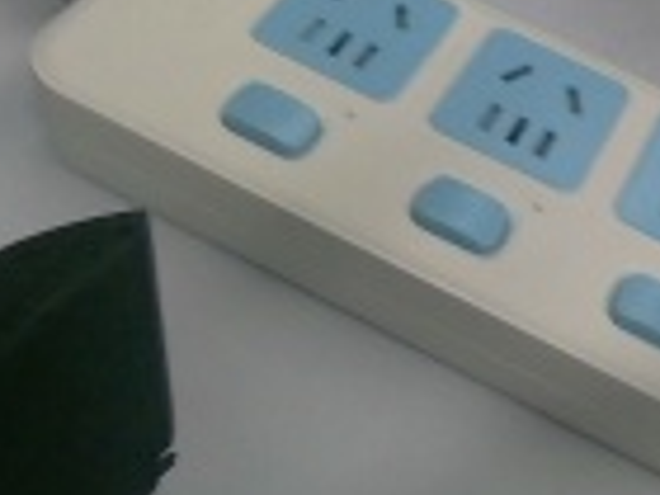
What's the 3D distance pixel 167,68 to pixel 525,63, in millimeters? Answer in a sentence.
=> The Euclidean distance from pixel 167,68 to pixel 525,63 measures 73 millimeters.
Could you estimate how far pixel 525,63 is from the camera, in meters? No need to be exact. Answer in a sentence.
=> Pixel 525,63 lies at roughly 0.22 meters from the camera.
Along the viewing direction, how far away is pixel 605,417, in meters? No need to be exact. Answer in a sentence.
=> The estimated depth of pixel 605,417 from the camera is 0.19 meters.
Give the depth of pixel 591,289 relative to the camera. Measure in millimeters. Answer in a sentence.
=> Measured from the camera, pixel 591,289 is 190 millimeters away.
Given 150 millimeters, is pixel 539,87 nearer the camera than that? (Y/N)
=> N
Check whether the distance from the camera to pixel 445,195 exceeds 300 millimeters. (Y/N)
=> N
